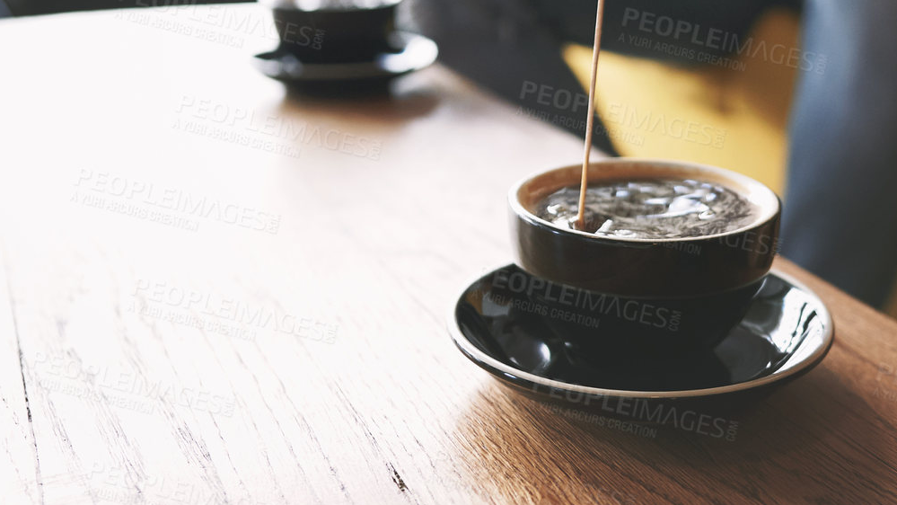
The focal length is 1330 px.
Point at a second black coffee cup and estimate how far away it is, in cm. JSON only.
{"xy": [333, 17], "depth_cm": 91.8}
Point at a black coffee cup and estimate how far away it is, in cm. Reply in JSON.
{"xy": [641, 270], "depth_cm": 47.1}
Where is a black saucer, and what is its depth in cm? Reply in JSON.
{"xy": [647, 385], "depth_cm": 47.3}
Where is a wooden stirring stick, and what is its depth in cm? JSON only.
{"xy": [593, 87], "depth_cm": 52.2}
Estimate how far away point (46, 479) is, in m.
0.439
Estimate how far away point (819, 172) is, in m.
1.035
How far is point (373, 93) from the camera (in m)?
0.938
